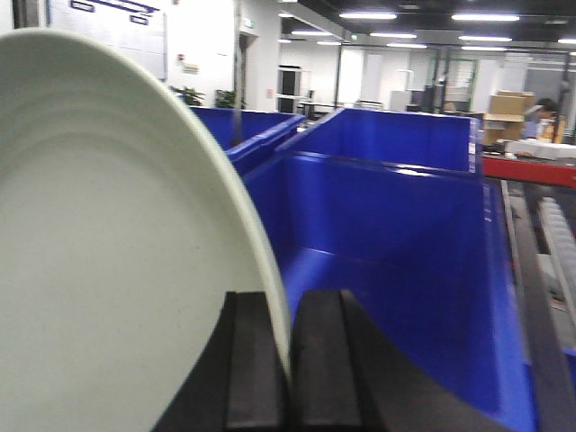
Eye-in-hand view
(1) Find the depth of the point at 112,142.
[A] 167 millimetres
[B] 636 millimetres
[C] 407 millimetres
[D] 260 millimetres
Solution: A
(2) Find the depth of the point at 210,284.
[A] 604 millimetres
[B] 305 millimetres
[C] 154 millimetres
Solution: C
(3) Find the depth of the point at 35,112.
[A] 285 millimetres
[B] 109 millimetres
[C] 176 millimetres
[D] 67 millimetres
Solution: C
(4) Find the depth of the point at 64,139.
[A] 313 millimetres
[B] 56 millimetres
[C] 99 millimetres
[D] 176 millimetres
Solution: D
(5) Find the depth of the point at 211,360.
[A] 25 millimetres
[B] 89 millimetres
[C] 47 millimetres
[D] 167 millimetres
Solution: B
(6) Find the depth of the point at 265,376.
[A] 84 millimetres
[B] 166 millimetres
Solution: A
